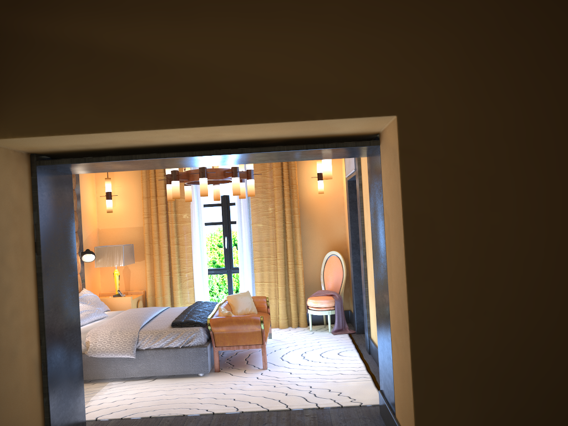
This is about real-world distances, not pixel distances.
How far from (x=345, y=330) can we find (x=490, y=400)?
4209 millimetres

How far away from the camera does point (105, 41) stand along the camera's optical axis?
9.63 ft

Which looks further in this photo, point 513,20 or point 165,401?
point 165,401

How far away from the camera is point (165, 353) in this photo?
17.3ft

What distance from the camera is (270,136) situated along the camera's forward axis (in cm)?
335

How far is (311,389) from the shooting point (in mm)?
4698

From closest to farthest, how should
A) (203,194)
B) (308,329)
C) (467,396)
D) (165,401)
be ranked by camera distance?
(467,396) < (165,401) < (203,194) < (308,329)

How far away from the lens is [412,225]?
291 centimetres

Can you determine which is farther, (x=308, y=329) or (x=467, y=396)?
(x=308, y=329)

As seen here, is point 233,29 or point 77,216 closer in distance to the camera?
point 233,29

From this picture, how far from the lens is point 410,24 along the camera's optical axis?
9.56 feet

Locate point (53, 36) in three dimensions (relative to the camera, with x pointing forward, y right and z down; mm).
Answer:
(2938, -1377, -1117)

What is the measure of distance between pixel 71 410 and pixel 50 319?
31.3 inches

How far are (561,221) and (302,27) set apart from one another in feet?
6.28

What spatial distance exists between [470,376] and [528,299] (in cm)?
57

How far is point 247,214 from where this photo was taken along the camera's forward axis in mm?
7579

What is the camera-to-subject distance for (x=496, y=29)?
2.91 meters

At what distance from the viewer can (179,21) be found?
2.93 meters

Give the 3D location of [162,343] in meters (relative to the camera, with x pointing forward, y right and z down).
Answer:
(5.27, -1.30, 1.28)

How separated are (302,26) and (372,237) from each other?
1.79 meters

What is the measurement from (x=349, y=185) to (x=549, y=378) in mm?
4307

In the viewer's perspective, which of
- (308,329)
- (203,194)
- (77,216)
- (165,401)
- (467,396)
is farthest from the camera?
(308,329)

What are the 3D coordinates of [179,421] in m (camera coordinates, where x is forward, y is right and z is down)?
(4.12, -0.88, 1.66)
